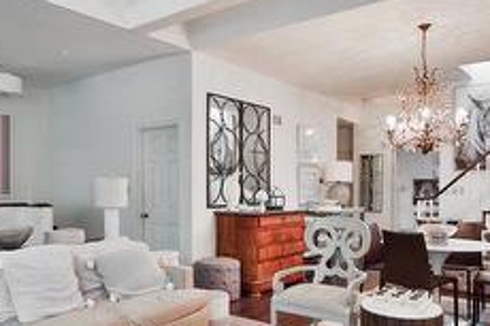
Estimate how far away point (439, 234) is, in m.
4.05
